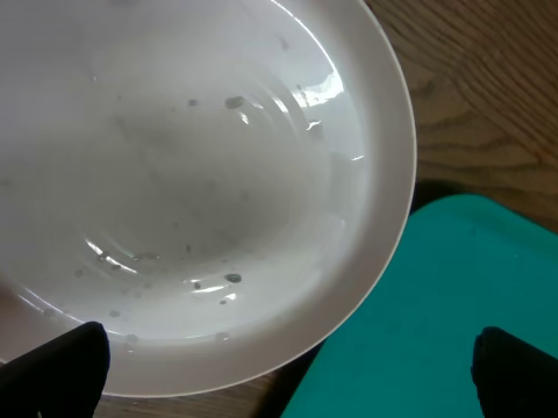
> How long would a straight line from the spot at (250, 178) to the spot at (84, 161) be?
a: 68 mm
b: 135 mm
a
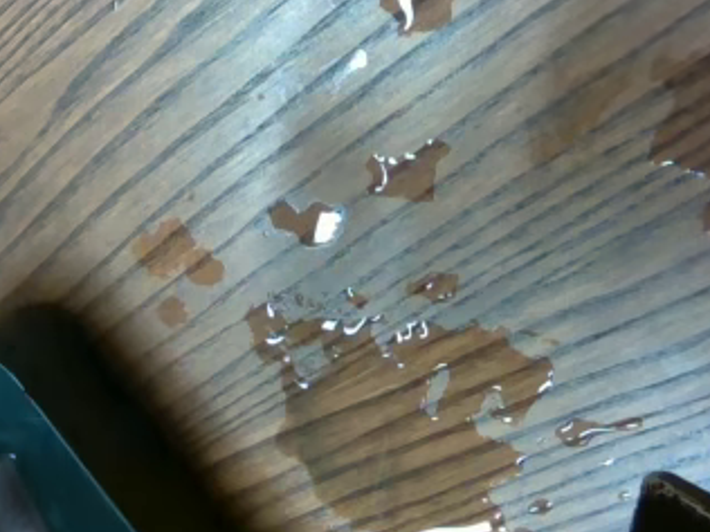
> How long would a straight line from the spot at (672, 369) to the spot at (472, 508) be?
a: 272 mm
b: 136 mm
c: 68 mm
c
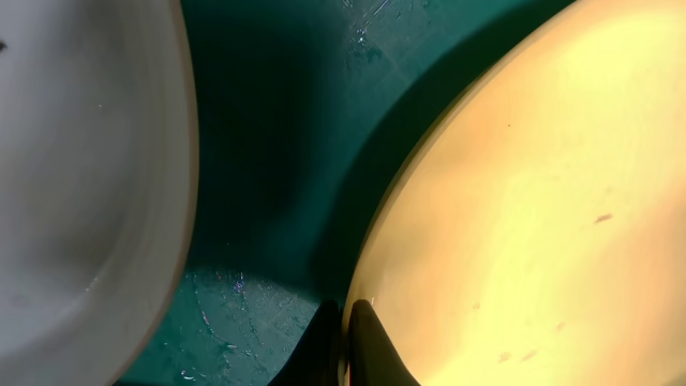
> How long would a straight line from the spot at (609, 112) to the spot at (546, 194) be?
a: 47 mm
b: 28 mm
b
